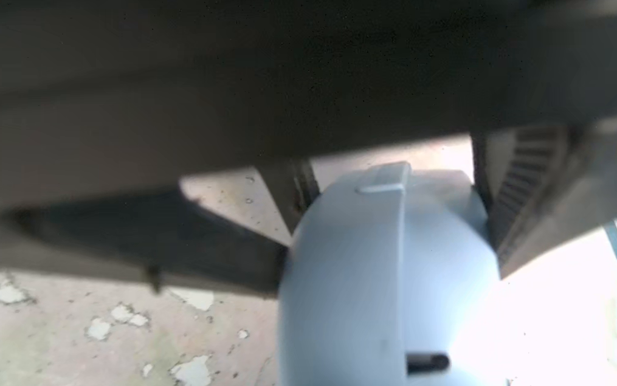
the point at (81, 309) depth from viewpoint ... 18.7 centimetres.
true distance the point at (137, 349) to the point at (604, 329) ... 51.4 centimetres.
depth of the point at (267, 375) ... 21.7 centimetres.
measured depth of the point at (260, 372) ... 21.6 centimetres.
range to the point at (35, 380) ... 17.7 centimetres.
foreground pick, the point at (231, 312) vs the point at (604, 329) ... The point at (231, 312).
